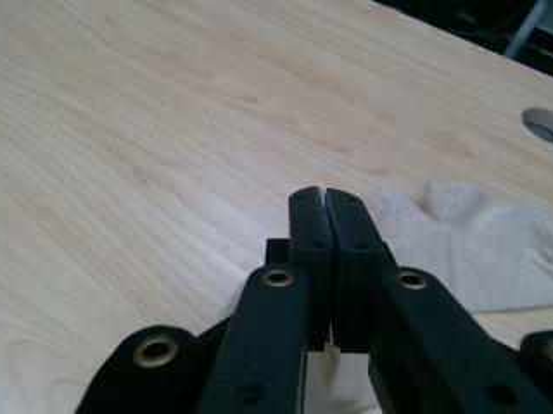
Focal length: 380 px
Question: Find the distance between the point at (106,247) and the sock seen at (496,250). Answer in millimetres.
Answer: 240 mm

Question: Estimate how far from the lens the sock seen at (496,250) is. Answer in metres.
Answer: 0.24 m

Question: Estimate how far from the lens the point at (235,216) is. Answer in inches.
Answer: 9 in

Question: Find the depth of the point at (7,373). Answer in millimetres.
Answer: 176 mm

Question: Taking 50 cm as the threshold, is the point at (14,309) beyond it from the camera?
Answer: no

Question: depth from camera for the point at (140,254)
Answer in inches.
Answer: 9 in

